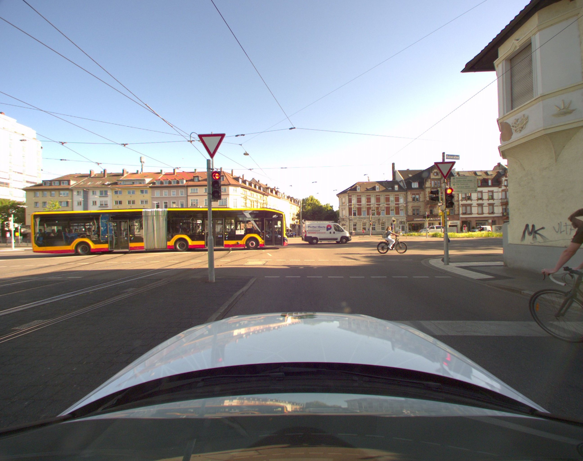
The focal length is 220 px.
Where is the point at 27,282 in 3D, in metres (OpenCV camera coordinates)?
(-8.26, 1.61, 6.72)

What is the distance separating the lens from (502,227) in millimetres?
7699

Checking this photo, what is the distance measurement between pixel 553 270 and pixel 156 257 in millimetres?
15373

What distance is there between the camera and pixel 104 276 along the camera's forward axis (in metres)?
7.43

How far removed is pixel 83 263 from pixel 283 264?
1047 centimetres

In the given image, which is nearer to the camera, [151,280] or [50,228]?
[151,280]

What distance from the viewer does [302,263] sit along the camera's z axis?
9.59m

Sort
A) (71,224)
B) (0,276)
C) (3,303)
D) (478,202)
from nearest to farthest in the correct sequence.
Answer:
(3,303) → (0,276) → (71,224) → (478,202)

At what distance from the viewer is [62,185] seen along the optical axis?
5964 cm

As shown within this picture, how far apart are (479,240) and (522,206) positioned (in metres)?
18.9

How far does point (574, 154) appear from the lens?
570cm

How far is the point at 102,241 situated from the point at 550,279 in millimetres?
21475

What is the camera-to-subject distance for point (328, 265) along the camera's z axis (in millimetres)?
9072

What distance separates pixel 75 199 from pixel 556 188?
85.1 m

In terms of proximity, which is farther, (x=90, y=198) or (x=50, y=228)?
(x=90, y=198)

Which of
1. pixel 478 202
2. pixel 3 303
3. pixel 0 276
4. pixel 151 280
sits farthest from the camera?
pixel 478 202

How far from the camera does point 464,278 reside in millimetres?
6714

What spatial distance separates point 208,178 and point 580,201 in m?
9.94

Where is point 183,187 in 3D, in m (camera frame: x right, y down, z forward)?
(-29.89, -11.10, 58.37)

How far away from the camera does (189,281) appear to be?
634 cm

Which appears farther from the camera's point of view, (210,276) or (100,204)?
(100,204)

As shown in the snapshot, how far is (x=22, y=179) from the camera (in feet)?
256

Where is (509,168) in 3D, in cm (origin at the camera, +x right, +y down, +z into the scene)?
(732, -203, 746)
